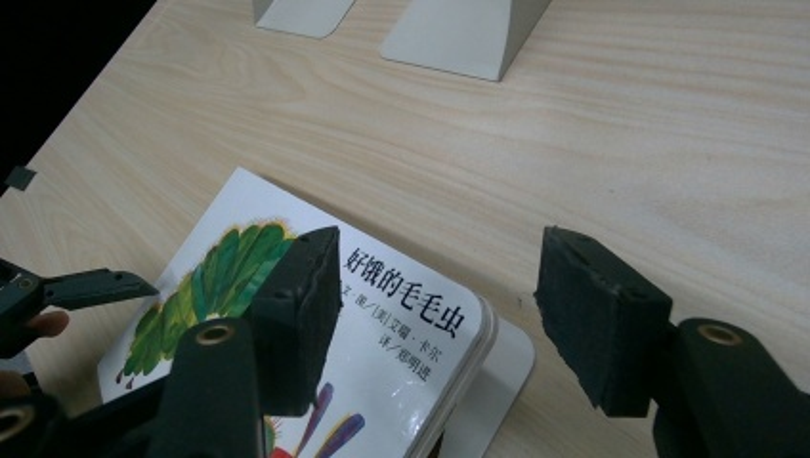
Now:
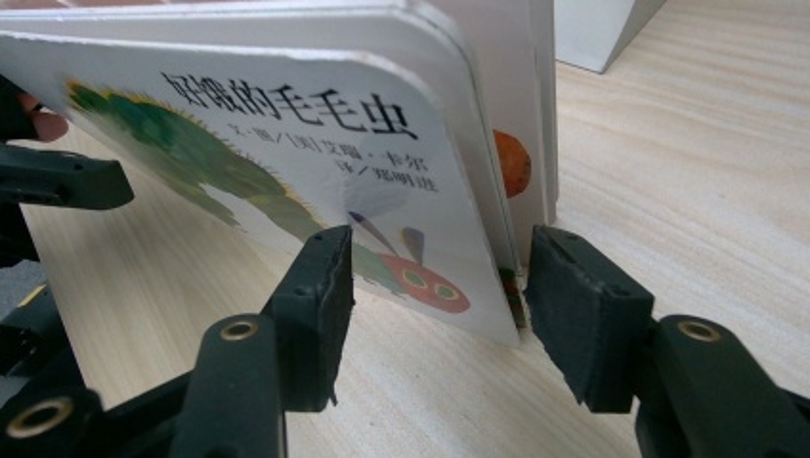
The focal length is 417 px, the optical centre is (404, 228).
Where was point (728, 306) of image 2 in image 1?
hidden
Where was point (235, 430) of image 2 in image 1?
on the gripper
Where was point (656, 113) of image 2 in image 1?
[548, 115]
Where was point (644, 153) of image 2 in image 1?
[540, 157]
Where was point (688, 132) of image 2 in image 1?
[578, 130]
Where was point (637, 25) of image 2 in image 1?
[523, 30]
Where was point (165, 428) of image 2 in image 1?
on the gripper
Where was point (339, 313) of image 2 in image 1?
on the gripper
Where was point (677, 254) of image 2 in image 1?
hidden
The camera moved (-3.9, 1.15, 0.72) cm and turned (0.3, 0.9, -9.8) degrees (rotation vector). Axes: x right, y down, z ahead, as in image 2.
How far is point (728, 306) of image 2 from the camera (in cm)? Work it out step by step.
Match in image 1: hidden, so can't triangulate
Depth ≈ 13.5 cm
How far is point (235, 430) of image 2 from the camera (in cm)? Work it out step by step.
Match in image 1: it moves with the camera, so can't triangulate
Depth ≈ 4.8 cm
